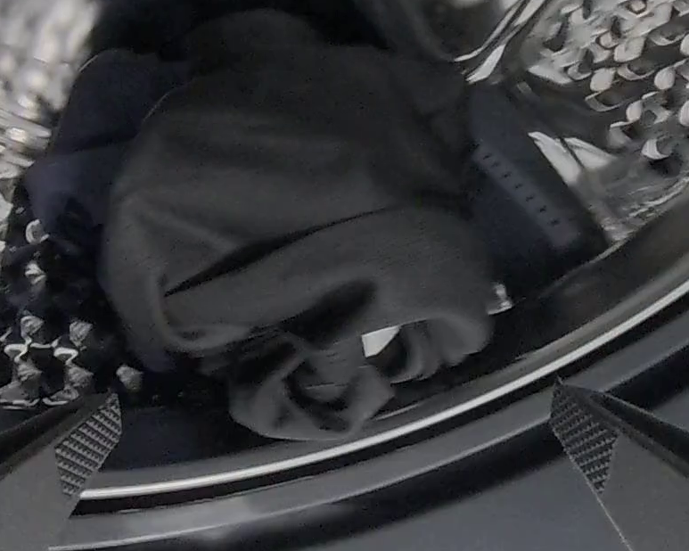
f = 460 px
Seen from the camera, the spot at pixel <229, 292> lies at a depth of 5.3 inches.
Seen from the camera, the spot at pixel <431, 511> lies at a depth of 5.9 inches.
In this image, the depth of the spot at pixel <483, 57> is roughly 11.3 inches.
